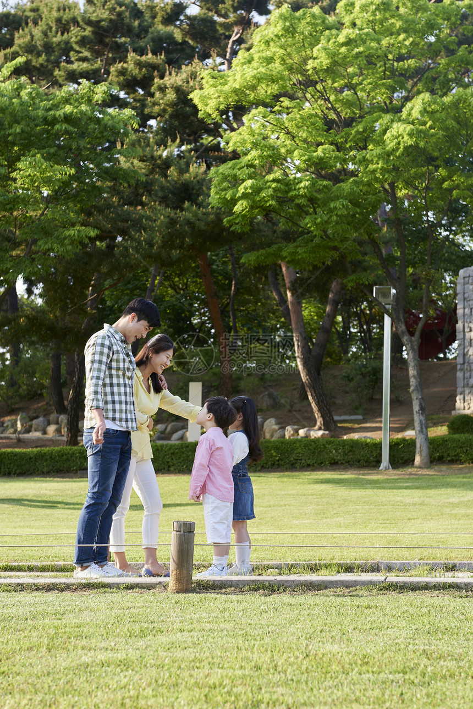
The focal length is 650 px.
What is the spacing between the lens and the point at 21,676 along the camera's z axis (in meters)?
2.33

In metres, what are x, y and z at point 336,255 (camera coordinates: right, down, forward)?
(2.43, -2.40, 15.77)

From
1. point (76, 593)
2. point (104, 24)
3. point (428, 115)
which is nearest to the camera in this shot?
point (76, 593)

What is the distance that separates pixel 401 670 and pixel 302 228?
13973 mm

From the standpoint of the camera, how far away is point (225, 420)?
4.55 metres

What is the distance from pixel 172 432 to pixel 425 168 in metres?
13.8

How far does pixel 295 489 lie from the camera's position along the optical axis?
1265 centimetres

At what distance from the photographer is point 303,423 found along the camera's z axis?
22.1 m

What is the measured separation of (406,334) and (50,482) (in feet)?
30.7

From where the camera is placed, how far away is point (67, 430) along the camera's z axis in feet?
64.0

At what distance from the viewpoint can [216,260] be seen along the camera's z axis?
24.8m

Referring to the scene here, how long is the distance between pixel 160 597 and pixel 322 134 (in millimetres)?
12244

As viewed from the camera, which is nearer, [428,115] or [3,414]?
[428,115]

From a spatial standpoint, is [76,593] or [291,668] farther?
[76,593]

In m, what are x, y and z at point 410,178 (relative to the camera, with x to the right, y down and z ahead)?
(3.77, -3.81, 14.09)

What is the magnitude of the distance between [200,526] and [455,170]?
10.2 m

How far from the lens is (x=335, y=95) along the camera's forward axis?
14.3m

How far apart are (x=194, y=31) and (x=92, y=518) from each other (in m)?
19.9

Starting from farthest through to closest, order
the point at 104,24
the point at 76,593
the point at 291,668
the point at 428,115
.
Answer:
the point at 104,24, the point at 428,115, the point at 76,593, the point at 291,668

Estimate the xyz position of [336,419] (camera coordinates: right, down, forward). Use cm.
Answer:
(343, 222, 2227)

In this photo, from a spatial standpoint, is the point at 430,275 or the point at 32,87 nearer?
the point at 32,87

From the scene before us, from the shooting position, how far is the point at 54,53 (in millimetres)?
20219

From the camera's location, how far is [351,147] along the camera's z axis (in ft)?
47.8
